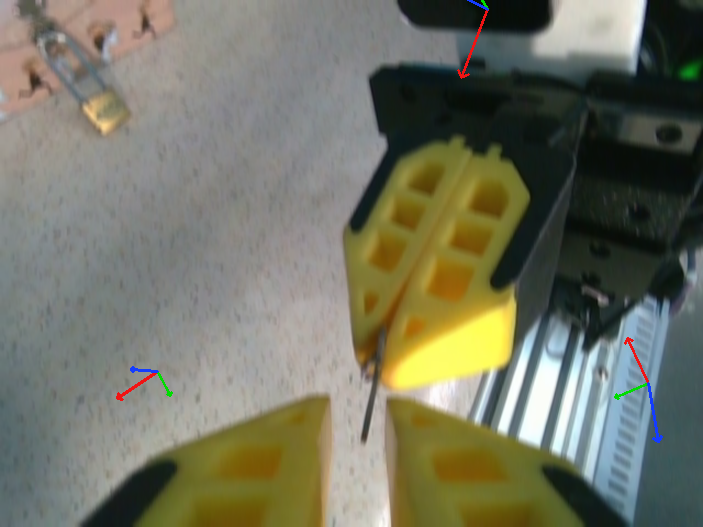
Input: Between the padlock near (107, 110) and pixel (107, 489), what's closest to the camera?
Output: pixel (107, 489)
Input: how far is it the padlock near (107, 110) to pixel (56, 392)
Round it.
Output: 0.22 meters
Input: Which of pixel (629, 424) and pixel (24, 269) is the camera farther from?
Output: pixel (629, 424)
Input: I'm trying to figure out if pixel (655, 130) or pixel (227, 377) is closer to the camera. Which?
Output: pixel (655, 130)
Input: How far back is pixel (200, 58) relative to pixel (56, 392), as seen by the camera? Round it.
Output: 0.12 meters
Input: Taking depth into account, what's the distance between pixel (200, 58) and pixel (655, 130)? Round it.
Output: 0.40 meters
